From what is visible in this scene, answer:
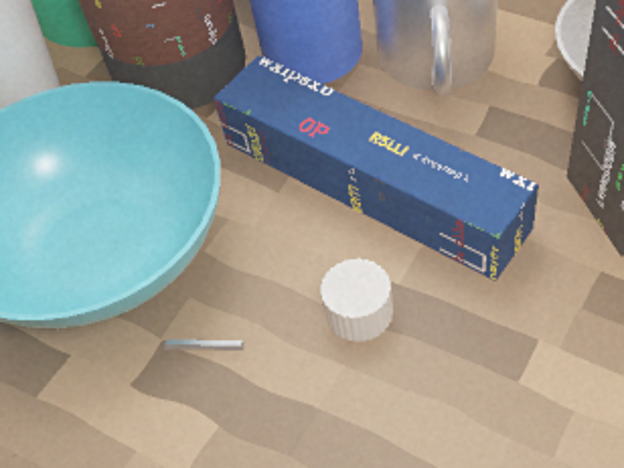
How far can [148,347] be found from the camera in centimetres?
48.3

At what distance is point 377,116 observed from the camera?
50.6 cm

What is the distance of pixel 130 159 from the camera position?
54.6cm

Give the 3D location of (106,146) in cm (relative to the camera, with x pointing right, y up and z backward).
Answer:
(-12.0, 5.1, -54.8)

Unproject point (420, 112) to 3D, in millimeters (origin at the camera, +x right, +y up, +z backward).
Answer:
(68, 76, -560)

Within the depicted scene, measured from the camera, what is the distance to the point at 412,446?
1.412 feet

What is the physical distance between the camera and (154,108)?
0.529m

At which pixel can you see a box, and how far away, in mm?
[379, 165], 485 mm

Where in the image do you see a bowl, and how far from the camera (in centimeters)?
(69, 205), 54.3 centimeters

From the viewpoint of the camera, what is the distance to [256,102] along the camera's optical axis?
1.718 ft

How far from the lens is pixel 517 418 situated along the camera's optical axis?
0.431 metres

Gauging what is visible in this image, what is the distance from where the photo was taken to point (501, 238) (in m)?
0.450

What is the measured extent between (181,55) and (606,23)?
255mm

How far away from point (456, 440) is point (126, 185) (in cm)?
24.9
